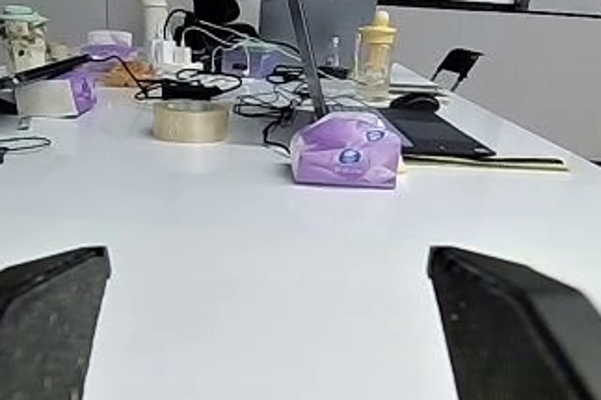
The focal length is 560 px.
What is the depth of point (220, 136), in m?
0.818
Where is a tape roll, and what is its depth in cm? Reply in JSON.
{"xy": [181, 121], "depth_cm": 79.2}
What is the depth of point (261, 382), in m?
0.308
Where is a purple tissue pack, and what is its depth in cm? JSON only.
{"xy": [347, 149], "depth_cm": 63.0}
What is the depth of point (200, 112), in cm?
79.3
